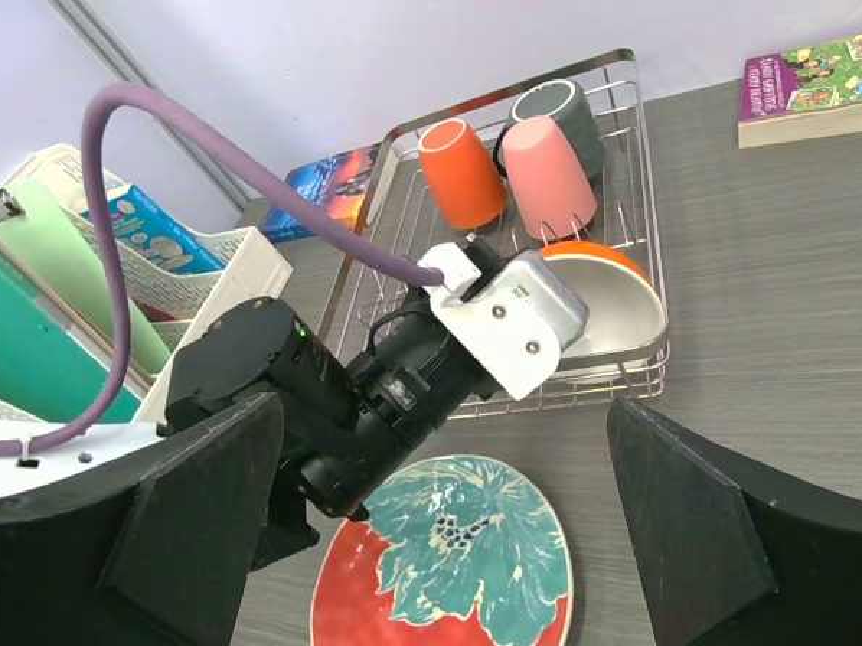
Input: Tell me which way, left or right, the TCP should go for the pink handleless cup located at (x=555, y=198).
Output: Easy: right.
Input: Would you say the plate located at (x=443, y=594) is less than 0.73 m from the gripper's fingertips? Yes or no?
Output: Yes
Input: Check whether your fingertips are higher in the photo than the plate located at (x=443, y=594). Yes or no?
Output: Yes.
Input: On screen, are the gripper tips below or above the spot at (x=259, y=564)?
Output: In the picture, the gripper tips are above the spot at (x=259, y=564).
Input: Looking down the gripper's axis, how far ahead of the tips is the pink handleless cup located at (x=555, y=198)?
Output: Approx. 38.1 cm.
